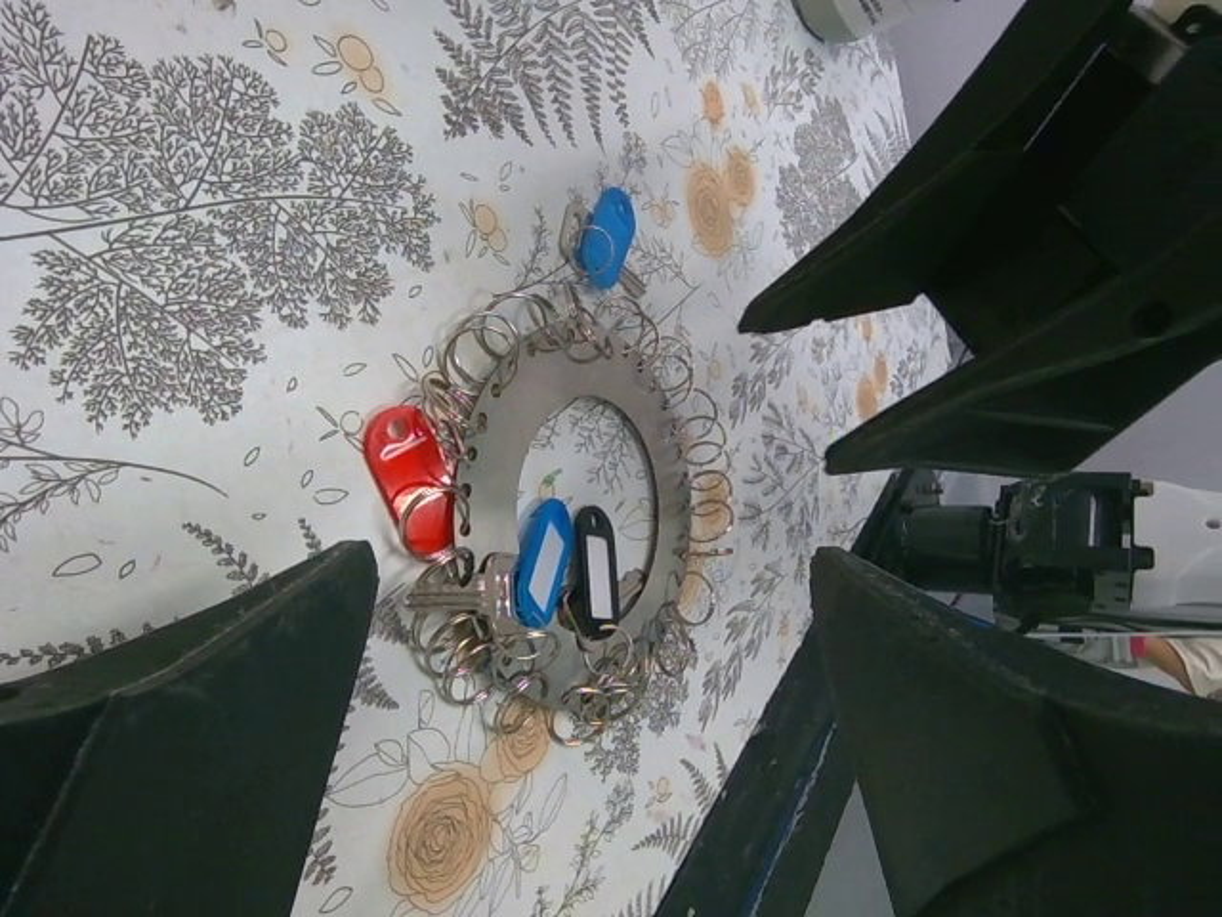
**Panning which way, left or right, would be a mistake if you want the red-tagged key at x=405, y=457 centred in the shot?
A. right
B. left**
A.

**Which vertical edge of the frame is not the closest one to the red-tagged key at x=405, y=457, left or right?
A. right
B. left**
A.

